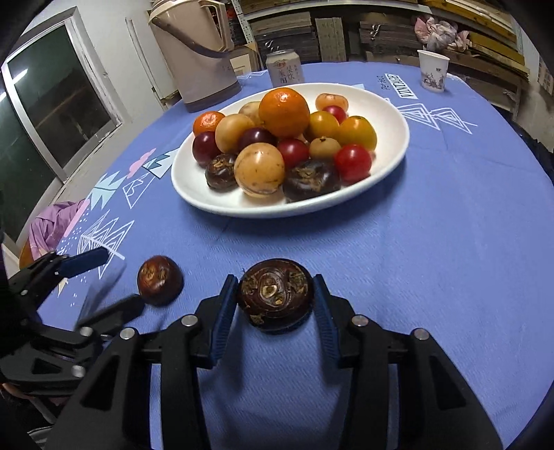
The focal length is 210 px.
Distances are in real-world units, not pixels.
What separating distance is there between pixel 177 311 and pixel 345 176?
16.5 cm

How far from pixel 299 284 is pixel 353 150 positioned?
0.347 ft

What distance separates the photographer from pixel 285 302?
0.10m

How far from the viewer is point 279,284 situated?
0.10 m

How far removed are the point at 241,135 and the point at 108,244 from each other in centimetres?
21.9

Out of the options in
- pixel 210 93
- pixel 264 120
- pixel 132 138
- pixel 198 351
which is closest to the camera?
pixel 198 351

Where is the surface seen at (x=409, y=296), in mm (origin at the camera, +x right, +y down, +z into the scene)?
(84, 42, 108)

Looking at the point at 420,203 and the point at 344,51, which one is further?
the point at 344,51

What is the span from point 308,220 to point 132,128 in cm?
150.2

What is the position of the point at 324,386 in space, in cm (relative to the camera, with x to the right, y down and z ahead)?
(2.8, 8.8, 9.1)

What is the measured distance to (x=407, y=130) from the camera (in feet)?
0.48

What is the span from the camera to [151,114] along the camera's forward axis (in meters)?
1.18

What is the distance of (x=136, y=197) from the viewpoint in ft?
0.87

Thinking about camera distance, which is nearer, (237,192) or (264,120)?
(264,120)

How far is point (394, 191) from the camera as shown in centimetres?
15.7

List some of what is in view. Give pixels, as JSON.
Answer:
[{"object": "dark brown water chestnut", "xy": [275, 298]}]

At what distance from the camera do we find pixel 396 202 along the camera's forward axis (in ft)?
0.49

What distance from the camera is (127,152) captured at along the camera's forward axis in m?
0.42
